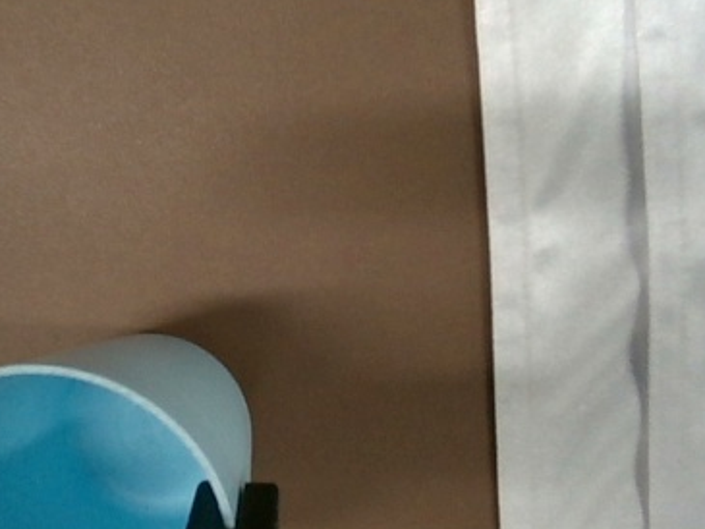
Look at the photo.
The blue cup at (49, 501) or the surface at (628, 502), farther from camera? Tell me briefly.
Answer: It would be the surface at (628, 502).
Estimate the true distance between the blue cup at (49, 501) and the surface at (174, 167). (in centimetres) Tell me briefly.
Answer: They're about 10.0 centimetres apart.
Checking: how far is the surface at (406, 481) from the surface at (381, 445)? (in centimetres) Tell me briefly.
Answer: roughly 1.4 centimetres
